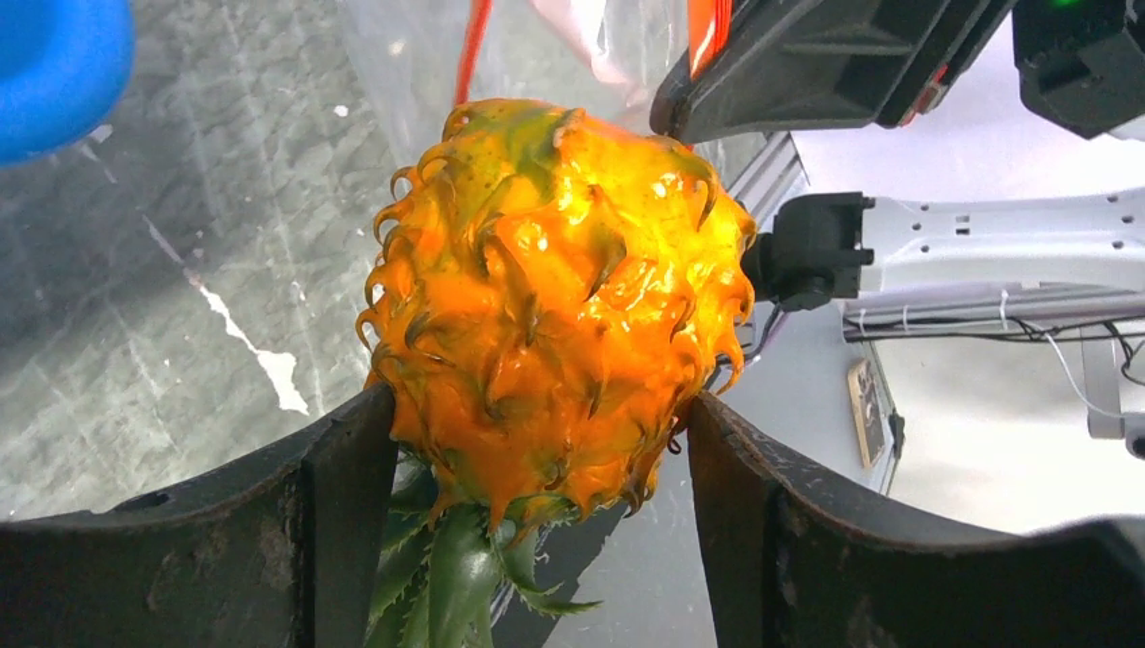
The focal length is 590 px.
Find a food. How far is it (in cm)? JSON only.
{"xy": [566, 297], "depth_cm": 11.2}
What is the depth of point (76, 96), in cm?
14.3
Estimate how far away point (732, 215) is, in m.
0.128
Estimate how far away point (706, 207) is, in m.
0.124
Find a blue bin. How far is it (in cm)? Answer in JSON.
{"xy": [65, 37], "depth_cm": 14.3}
